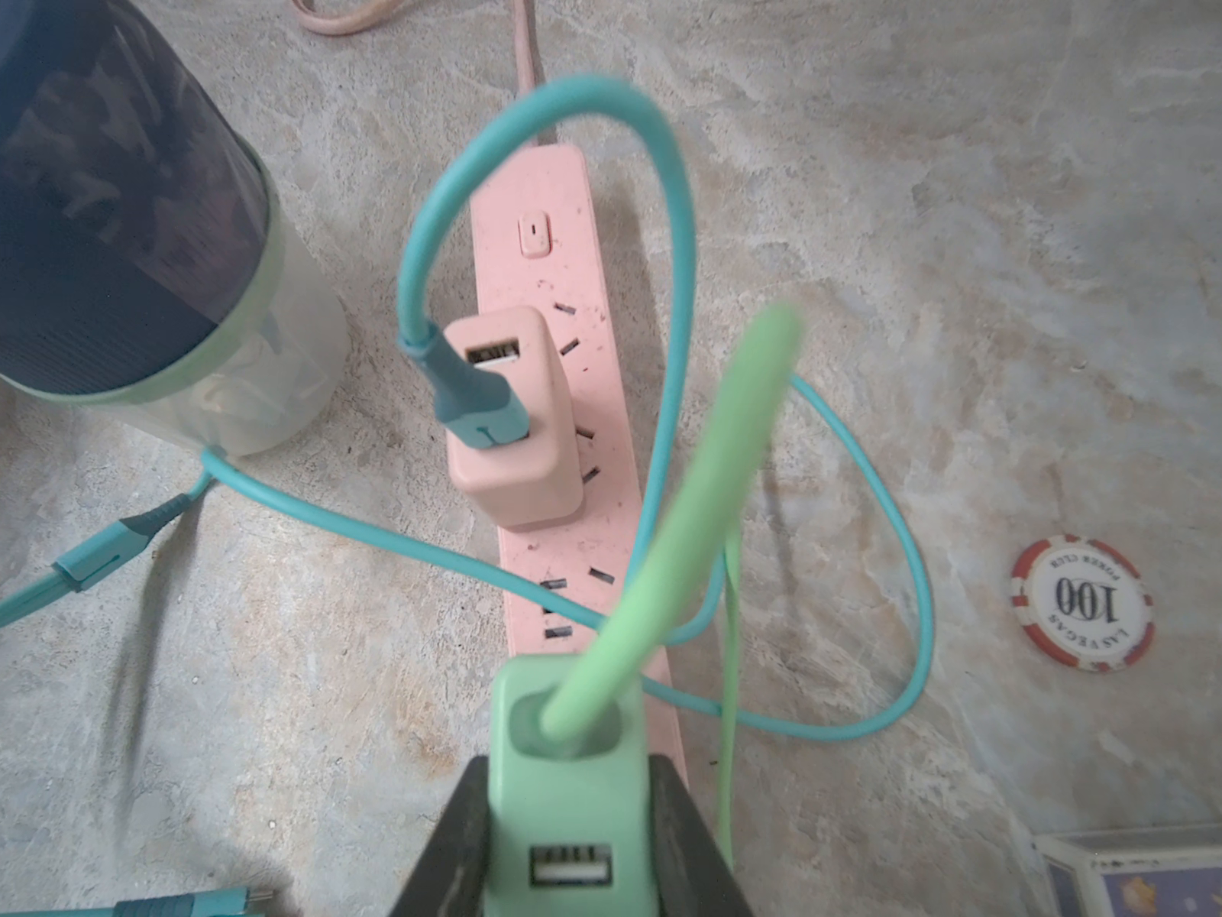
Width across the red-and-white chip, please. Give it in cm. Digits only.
4.3
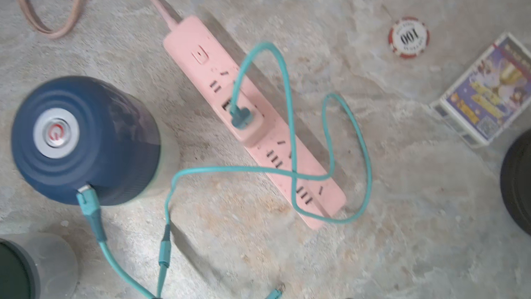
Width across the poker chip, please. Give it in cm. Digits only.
4.0
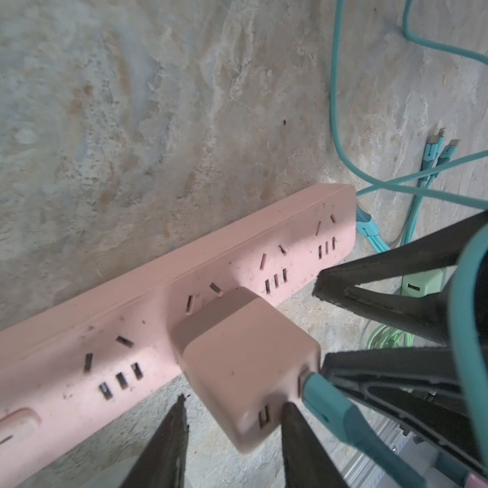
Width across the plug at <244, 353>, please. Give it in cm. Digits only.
4.1
